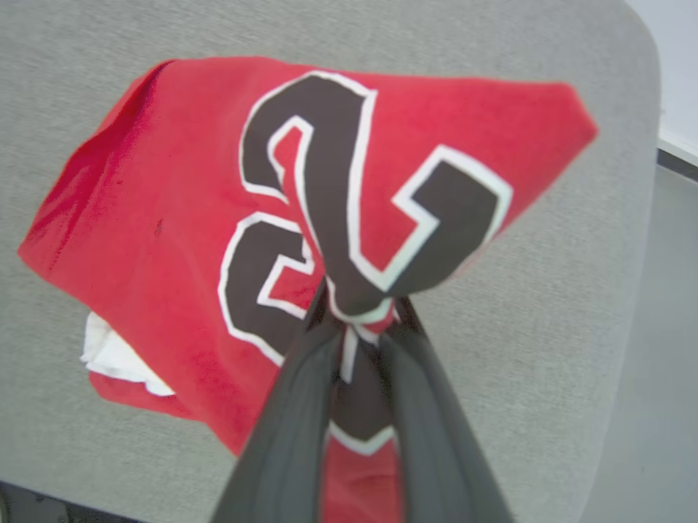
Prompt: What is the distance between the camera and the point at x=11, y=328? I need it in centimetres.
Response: 20 cm.

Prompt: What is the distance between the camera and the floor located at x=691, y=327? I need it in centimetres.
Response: 68 cm.

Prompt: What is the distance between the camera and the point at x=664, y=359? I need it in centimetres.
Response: 67 cm.

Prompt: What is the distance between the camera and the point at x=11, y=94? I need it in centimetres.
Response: 20 cm.

